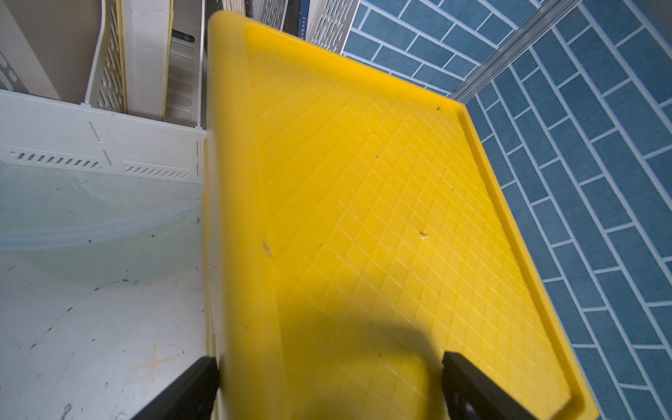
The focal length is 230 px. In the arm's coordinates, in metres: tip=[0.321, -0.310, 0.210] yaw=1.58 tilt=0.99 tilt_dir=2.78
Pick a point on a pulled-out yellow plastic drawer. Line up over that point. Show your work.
Pulled-out yellow plastic drawer: at (369, 267)
Going straight down, the gripper lands at: (328, 358)
Offset right in the image ≈ 0.009 m
Offset up in the image ≈ 0.032 m
Image right, in the arm's axes = (cos(yaw), sin(yaw)) = (cos(1.58), sin(1.58)) = (-0.009, 1.000)
Image up, in the arm's axes = (-sin(yaw), cos(yaw)) = (-1.000, -0.009)
Move = offset right × image right + offset up × image up = 0.009 × (-0.009, 1.000) + 0.032 × (-1.000, -0.009) = (-0.032, 0.009) m
Goal = tip + move = (0.321, -0.310) + (-0.032, 0.009) = (0.289, -0.301) m
Distance to move = √((-0.032)² + 0.009²) = 0.033 m
Lined up to begin with (within 0.02 m)? 0.033 ≥ 0.02, so no
